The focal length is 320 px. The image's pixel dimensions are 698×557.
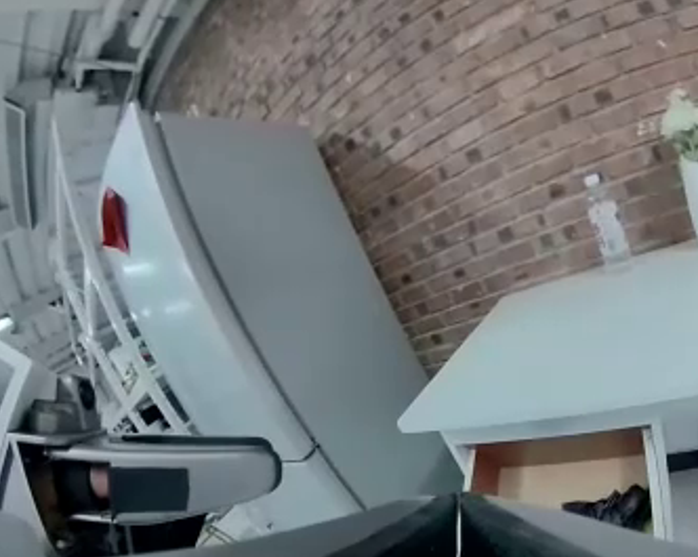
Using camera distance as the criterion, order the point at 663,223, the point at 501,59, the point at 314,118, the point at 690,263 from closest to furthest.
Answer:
1. the point at 690,263
2. the point at 663,223
3. the point at 501,59
4. the point at 314,118

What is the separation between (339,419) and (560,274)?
0.674 metres

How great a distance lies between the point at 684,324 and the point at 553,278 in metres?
0.501

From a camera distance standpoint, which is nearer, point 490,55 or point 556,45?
point 556,45

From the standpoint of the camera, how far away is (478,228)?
82.6 centimetres

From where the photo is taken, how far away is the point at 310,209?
2.987ft

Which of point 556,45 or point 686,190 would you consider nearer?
point 686,190

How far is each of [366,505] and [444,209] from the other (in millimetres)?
806

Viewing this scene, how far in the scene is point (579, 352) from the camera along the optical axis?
1.095 feet

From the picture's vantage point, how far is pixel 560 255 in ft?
2.286

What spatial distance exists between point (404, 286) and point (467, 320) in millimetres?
234

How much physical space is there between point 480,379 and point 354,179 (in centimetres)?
79.3

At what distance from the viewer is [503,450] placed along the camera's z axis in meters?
0.426

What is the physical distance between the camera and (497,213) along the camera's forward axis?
2.562 feet

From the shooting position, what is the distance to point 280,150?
906mm

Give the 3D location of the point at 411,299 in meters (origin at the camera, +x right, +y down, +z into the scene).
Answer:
(0.198, 0.066, 1.028)

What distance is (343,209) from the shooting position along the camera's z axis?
101.6 cm

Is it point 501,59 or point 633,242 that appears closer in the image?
point 633,242

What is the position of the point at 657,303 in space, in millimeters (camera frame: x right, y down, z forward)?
(446, 19, 323)

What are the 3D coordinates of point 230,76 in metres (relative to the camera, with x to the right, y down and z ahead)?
(-0.526, -0.824, 1.294)

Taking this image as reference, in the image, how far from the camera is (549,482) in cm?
37.5

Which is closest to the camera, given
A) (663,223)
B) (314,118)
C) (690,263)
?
(690,263)

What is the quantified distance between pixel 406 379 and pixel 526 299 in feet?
1.457
